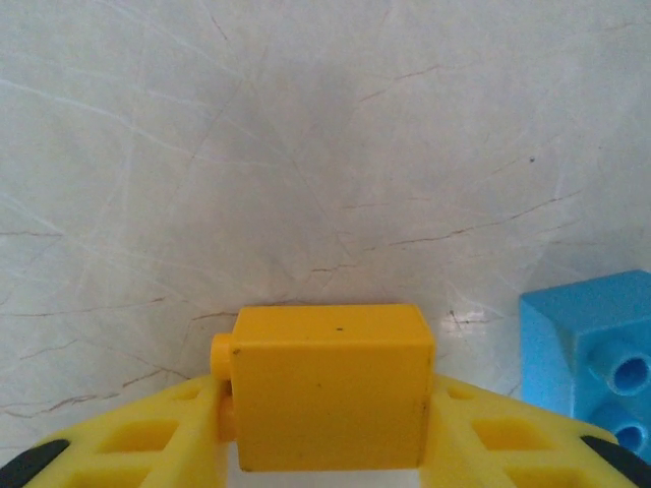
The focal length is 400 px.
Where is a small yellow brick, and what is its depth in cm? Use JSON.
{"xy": [331, 381], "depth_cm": 7.6}
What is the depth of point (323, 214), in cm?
8.4
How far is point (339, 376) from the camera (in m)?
0.075
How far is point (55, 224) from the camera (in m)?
0.079
